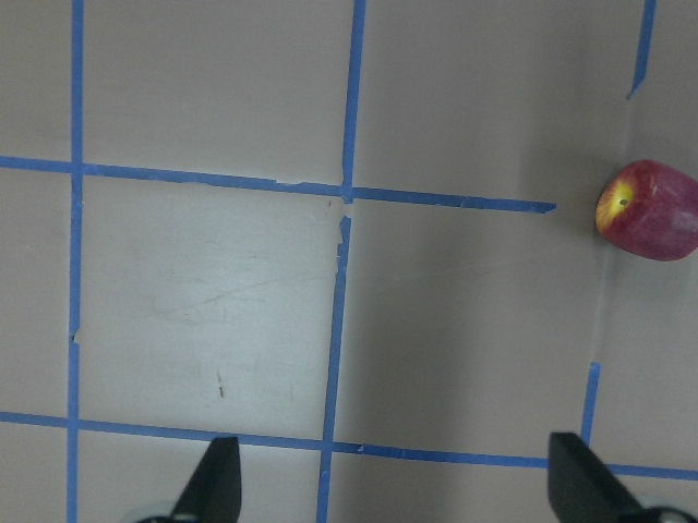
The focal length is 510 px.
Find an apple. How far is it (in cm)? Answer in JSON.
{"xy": [648, 204], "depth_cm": 39.4}
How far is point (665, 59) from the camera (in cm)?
43.2
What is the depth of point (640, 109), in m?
0.438
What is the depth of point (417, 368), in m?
0.467
